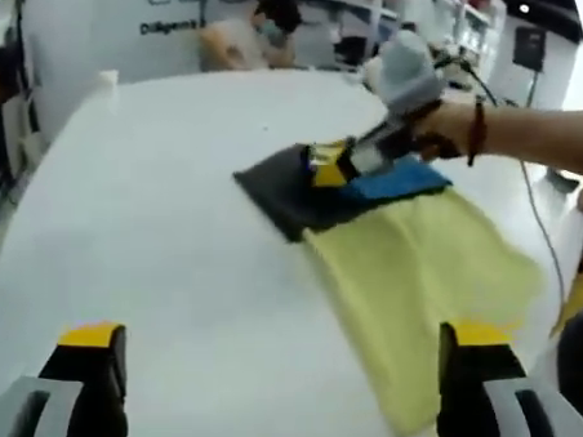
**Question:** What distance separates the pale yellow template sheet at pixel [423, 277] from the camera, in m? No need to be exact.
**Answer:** roughly 0.28 metres

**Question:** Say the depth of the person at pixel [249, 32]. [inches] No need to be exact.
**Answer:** roughly 50 inches

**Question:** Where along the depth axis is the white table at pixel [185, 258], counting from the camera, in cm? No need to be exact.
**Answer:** roughly 28 centimetres

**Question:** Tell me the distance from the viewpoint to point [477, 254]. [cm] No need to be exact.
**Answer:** roughly 32 centimetres

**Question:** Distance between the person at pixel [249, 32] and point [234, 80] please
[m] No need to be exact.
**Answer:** roughly 0.70 metres

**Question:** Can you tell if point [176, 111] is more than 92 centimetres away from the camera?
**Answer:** nope

